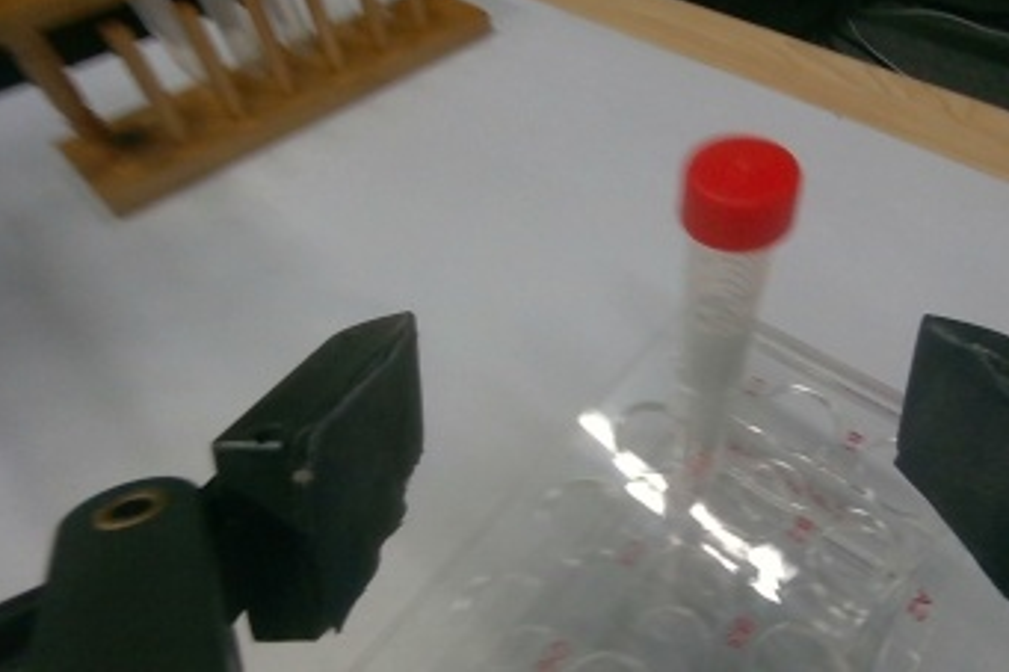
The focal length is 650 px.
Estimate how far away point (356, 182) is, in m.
0.32
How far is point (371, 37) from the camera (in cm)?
36.9
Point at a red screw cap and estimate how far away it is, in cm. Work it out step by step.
Pixel: (744, 176)
Endpoints: (735, 248), (747, 136)
Size in pixels = √((747 − 735)² + (248 − 136)²) = 113 px
Real size ≈ 2.1 cm
Depth = focal length × real size / size in pixels = 650 × 2.1 / 113 = 12.1 cm
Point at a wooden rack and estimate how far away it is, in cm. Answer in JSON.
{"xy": [143, 152], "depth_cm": 31.9}
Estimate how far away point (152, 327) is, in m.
0.26
